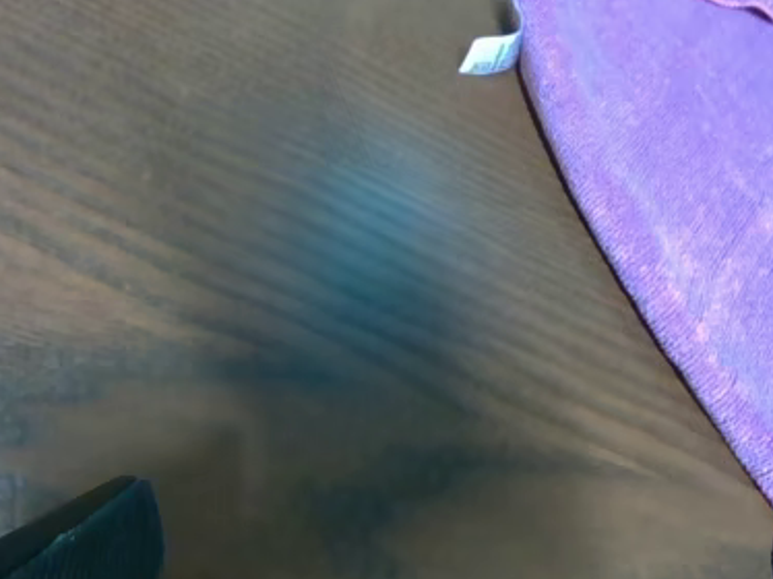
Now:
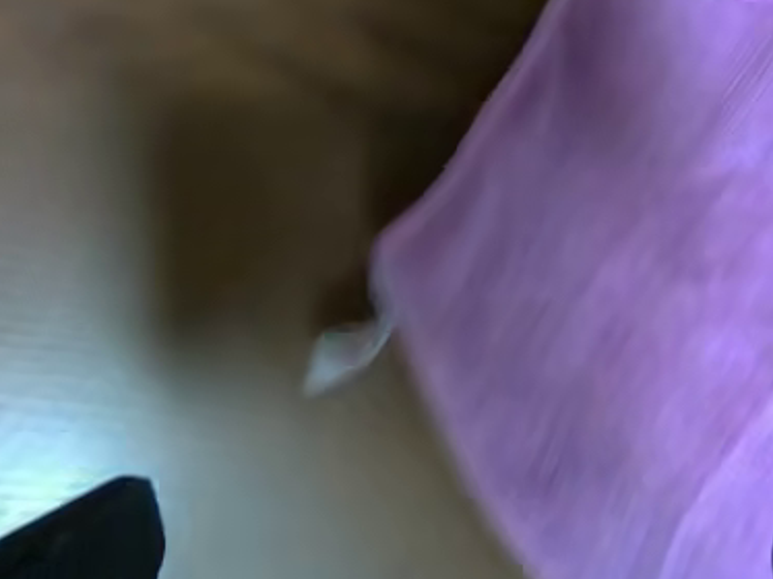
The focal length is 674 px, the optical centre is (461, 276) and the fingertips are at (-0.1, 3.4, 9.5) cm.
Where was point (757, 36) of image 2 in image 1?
[701, 16]
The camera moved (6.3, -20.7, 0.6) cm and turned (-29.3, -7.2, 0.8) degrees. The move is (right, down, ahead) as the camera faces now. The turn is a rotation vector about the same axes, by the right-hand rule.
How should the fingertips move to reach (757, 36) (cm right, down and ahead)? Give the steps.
In image 1: (701, 16)
Lens distortion: small
With the camera's turn undone = (701, 16) rotated by (29.3, 7.2, -0.8) degrees = (943, -596)
Disparity in y = -596 − 36 = -632 px
Pixels from centre = -596 − 276 = -872 px
Depth = (focal length × move down − pixels from centre × move ahead) ÷ disparity = (674 × (-20.7) − (-872) × 0.6) ÷ (-632) = (-13951.8 − (-523.2)) ÷ (-632) = -13428.6 ÷ (-632) = 21.2 cm
Right of the camera = (x − centre x) × depth ÷ focal length = (757 − 461) × 21.2 ÷ 674 = 9.3 cm
Down from the camera = (y − centre y) × depth ÷ focal length = (36 − 276) × 21.2 ÷ 674 = -7.5 cm
Offset = (right, down, depth) − fingertips = (9.3, -7.5, 21.2) − (-0.1, 3.4, 9.5) = (9.4, -10.9, 11.7) cm
Between the fingers? no
